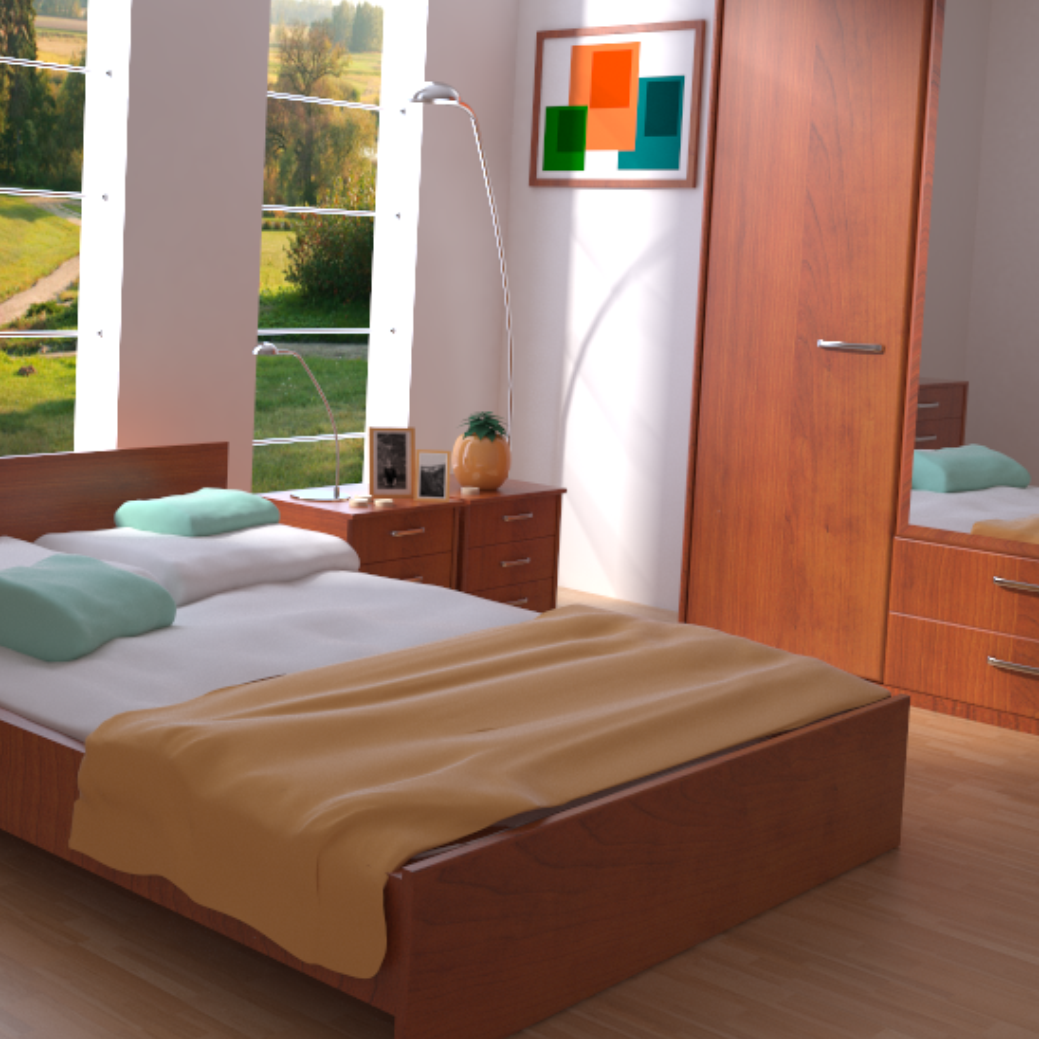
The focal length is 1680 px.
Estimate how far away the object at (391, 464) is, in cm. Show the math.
Edges: (395, 426), (398, 502)
Real size ≈ 20.6 cm
Apparent size = √((398 − 395)² + (502 − 426)²) = 76 px
Distance from the camera = focal length × real size / apparent size = 1680 × 20.6 / 76 = 455.4 cm
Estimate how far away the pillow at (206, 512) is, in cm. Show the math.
Edges: (115, 512), (279, 512)
Real size ≈ 40.8 cm
Apparent size = 279 − 115 = 164 px
Distance from the camera = focal length × real size / apparent size = 1680 × 40.8 / 164 = 418.0 cm
